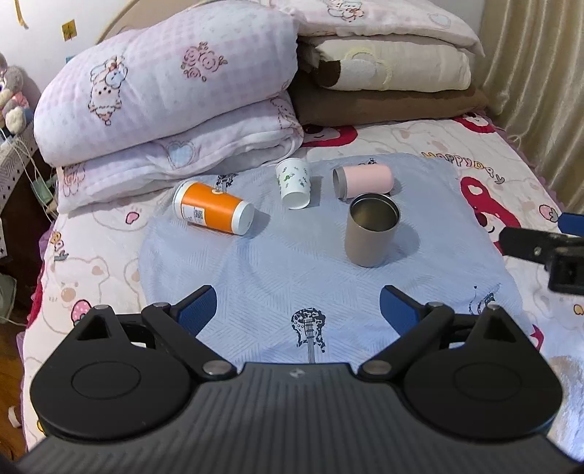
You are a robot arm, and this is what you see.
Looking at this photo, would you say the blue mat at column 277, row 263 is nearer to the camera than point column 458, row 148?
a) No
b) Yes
b)
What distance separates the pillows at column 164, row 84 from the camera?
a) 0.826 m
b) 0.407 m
b)
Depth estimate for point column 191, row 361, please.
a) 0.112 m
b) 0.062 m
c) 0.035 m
b)
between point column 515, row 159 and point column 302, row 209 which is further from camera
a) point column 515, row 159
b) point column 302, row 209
a)
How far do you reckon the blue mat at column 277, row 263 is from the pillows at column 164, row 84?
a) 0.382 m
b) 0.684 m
a)
